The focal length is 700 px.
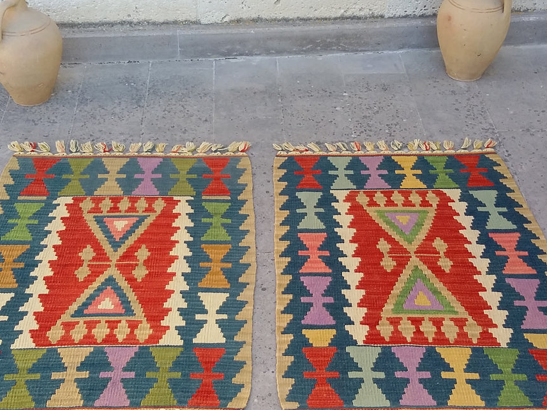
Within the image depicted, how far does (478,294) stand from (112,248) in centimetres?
143

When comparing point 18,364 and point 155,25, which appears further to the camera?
point 155,25

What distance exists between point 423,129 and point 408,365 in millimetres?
1406

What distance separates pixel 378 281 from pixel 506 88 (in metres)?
1.60

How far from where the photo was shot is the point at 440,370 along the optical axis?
7.89ft

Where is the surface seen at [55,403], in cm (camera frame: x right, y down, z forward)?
(-72, 65, 228)

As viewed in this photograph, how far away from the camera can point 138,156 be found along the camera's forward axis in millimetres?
3234

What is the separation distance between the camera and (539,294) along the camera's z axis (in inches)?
105

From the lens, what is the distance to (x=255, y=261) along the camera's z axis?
276 centimetres

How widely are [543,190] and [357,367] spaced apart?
1.30m

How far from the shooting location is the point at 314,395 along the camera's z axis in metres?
2.31

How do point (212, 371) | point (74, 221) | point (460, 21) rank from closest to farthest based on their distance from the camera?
1. point (212, 371)
2. point (74, 221)
3. point (460, 21)

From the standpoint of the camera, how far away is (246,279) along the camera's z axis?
2.69 meters

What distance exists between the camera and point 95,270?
8.86 feet

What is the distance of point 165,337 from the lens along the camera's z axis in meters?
2.48

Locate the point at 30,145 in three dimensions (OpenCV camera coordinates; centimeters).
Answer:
(-115, -28, 326)

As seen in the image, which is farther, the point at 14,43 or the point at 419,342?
the point at 14,43

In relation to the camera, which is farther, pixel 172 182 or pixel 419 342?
pixel 172 182

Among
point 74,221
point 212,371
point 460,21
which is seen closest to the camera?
point 212,371

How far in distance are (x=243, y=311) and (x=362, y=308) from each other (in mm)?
437

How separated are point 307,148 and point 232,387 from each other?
133 cm

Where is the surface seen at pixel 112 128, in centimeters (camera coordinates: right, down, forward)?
(-79, -38, 341)

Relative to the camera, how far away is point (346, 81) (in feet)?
12.3
